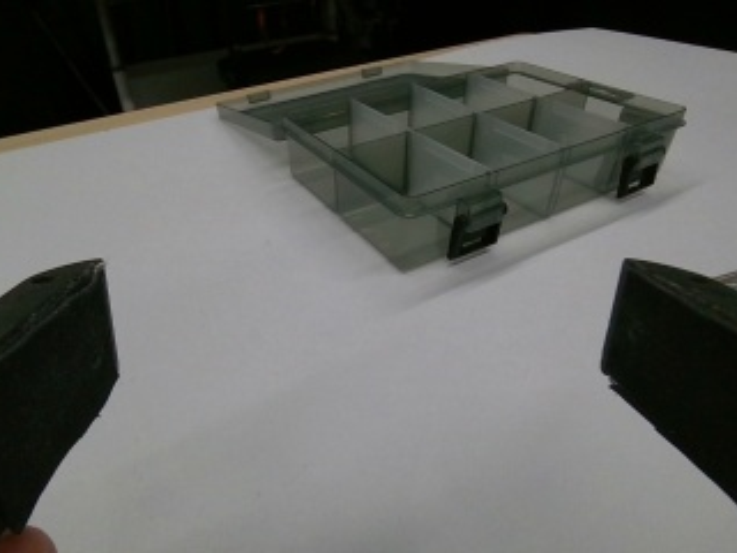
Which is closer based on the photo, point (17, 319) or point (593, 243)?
point (17, 319)

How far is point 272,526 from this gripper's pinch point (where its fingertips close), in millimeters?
83

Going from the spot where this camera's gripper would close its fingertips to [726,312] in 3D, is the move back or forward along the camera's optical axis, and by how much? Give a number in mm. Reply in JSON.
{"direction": "back", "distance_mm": 36}

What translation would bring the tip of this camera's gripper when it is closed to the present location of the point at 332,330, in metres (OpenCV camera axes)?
(-0.015, 0.021, 0.098)

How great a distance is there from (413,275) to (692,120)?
29.4 centimetres

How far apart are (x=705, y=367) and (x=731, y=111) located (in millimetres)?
432

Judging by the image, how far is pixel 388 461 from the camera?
6.39 inches

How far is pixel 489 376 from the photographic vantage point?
0.191 meters

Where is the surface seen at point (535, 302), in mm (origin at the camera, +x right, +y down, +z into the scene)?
(73, 12, 227)

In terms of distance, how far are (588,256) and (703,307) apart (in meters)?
0.187

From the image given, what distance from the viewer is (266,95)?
1.432 ft

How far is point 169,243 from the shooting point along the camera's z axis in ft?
0.863

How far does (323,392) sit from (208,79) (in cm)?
162.4

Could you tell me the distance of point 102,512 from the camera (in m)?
0.145

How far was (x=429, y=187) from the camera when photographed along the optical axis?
281 millimetres

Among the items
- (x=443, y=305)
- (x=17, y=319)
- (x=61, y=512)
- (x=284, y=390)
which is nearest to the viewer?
(x=17, y=319)

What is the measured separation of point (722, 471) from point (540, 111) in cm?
28.3

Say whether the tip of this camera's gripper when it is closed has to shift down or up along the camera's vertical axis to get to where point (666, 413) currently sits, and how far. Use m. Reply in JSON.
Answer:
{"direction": "down", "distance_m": 0.020}

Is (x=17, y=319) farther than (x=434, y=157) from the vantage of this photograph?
No

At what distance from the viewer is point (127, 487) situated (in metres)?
0.152

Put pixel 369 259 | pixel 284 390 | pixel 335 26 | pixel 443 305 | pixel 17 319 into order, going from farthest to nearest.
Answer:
pixel 335 26 > pixel 369 259 > pixel 443 305 > pixel 284 390 > pixel 17 319

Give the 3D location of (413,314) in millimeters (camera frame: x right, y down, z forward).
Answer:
(19, 16, 219)

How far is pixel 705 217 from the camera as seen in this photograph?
0.285 metres

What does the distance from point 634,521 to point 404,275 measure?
0.427 ft

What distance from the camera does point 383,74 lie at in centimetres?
48.8

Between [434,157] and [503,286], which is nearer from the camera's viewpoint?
[503,286]

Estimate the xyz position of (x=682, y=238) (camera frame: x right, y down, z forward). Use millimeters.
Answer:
(160, -19, 269)
